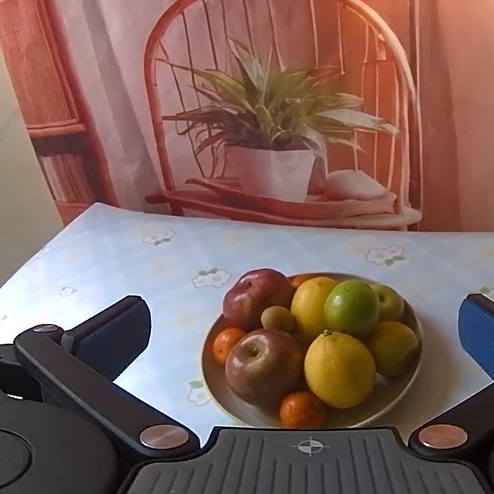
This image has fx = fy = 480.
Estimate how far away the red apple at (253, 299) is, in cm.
44.2
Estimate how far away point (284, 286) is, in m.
0.430
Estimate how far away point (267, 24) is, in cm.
59.1
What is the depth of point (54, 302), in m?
0.524
